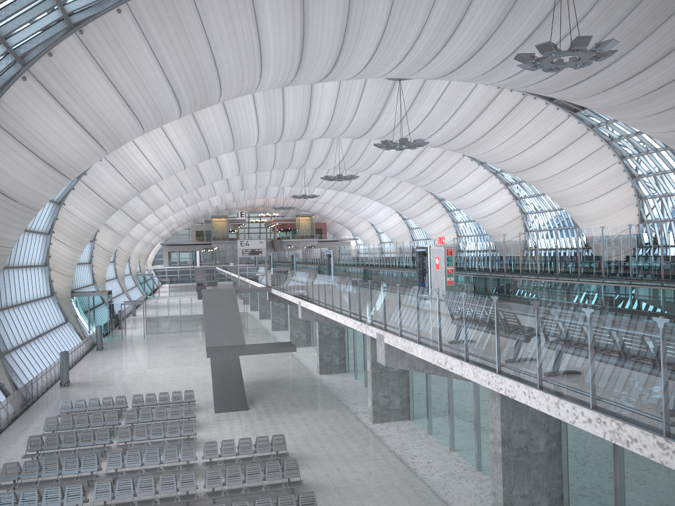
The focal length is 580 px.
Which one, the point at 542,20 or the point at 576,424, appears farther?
the point at 542,20

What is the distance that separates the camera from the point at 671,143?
39.6 meters

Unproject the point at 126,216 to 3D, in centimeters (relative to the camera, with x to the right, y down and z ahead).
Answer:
(-2186, -379, 6050)

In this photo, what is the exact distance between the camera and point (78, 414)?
78.8ft

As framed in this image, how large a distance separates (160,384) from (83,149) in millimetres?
12761

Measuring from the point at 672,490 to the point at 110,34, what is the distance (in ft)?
74.2

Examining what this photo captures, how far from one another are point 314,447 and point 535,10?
22293mm

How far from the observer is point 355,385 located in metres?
29.9

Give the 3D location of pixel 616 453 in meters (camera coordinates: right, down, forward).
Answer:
(5.69, 4.10, 11.94)

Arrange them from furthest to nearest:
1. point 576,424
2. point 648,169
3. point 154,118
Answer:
point 648,169, point 154,118, point 576,424

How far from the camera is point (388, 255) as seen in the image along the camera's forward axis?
31.3 metres

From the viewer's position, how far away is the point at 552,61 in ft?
78.7

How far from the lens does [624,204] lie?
52.5 metres

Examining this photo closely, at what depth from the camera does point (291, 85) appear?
32.7 m

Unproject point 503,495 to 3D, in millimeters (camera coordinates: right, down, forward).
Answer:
(3802, 5555, 13405)

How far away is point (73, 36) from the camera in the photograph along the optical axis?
21601 millimetres

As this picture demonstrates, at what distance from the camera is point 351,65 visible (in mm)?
30552

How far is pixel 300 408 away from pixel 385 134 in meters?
31.1

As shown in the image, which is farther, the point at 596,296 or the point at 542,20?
the point at 542,20

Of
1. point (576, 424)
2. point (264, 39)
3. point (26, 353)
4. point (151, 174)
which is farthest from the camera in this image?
point (151, 174)

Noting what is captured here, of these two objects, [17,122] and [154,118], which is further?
[154,118]

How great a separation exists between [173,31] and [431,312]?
18.5 meters

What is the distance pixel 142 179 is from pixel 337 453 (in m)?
31.1
